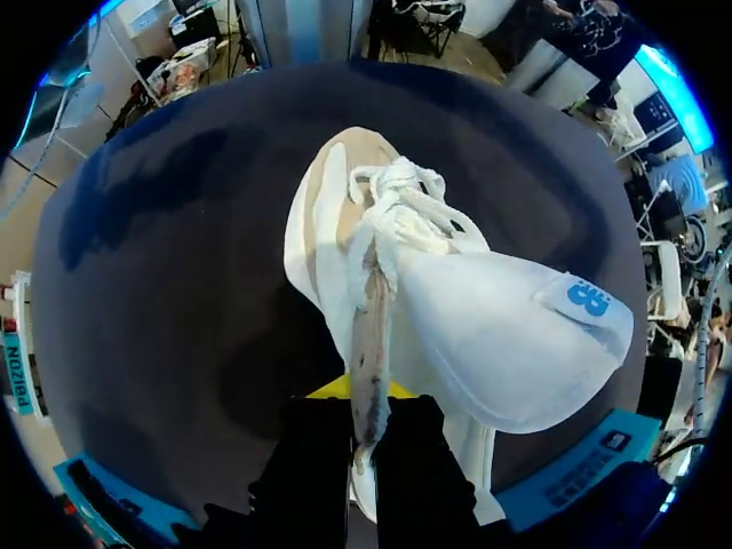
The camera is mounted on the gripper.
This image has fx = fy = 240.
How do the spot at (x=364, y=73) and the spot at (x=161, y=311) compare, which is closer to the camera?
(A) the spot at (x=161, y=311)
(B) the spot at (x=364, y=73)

(A) the spot at (x=161, y=311)

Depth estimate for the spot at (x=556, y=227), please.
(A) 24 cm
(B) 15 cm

(A) 24 cm

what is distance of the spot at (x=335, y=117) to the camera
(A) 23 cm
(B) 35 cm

(A) 23 cm

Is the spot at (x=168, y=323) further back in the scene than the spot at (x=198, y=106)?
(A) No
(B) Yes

(A) No

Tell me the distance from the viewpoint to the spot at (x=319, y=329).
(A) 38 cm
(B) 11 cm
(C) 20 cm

(C) 20 cm

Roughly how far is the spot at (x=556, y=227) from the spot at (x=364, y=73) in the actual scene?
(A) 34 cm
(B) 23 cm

(A) 34 cm

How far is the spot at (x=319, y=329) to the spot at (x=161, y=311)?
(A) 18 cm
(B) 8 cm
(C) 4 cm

(A) 18 cm

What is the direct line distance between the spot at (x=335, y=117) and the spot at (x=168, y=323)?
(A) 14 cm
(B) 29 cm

(B) 29 cm

